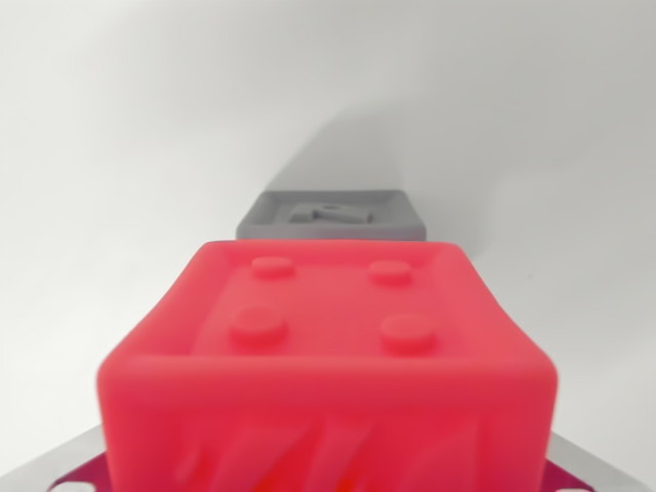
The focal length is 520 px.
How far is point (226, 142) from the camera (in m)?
0.19
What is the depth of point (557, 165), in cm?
19.2
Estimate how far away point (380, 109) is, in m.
0.19
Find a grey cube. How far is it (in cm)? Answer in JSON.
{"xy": [372, 214], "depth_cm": 16.9}
